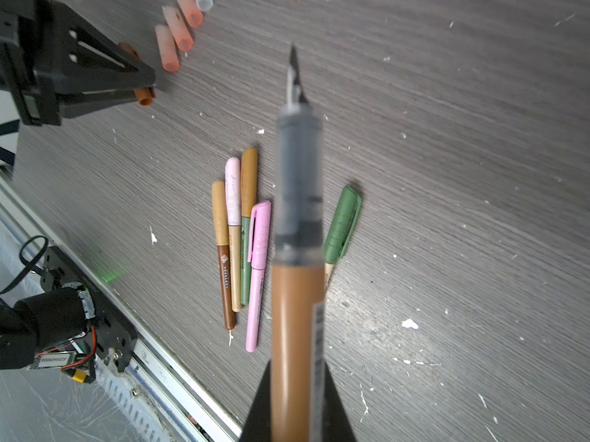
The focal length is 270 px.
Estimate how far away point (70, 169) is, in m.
0.38
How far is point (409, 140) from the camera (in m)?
0.20
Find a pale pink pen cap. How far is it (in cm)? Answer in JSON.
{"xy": [233, 164], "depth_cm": 25.3}
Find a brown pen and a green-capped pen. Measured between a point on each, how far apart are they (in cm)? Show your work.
Brown pen: pixel (219, 189), depth ≈ 26.2 cm
Green-capped pen: pixel (349, 205), depth ≈ 21.1 cm
Difference across the image ≈ 11.6 cm
Depth difference = 26.2 - 21.1 = 5.1 cm
Total distance = √(difference across the image² + depth difference²) = √(11.6² + 5.1²) = 12.7 cm
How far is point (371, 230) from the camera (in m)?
0.22
